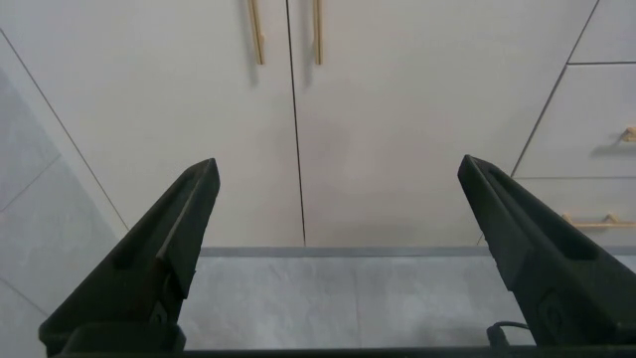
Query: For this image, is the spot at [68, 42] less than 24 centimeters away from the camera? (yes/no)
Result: No.
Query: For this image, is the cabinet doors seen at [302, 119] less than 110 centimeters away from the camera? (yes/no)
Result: Yes.
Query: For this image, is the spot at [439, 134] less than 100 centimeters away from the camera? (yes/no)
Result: Yes.
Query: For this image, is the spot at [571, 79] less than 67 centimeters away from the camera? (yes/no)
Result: Yes.
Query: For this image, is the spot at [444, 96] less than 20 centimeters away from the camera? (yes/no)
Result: No.
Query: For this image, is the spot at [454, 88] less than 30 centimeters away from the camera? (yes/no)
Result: No.
